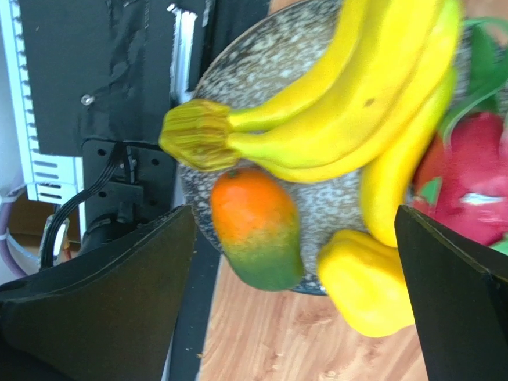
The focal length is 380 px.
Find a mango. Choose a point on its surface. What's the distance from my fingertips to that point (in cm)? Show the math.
Where the fingertips would meet: at (293, 213), depth ≈ 14.9 cm
Mango: at (256, 229), depth ≈ 26.9 cm
Forward = object depth - fingertip depth = 26.9 - 14.9 = 12.0 cm
Right of the fingertips ≈ -2.7 cm
Down from the fingertips ≈ 2.5 cm
Distance = √(forward² + right² + down²) = √(12.0² + (-2.7)² + 2.5²) = 12.6 cm
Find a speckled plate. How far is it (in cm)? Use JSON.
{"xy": [277, 58], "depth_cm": 25.6}
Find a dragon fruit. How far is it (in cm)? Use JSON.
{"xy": [487, 180], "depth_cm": 22.5}
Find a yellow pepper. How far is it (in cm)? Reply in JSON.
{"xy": [364, 285], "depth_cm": 29.8}
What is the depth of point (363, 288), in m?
0.30
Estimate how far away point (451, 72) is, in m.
0.24
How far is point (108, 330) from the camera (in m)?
0.08
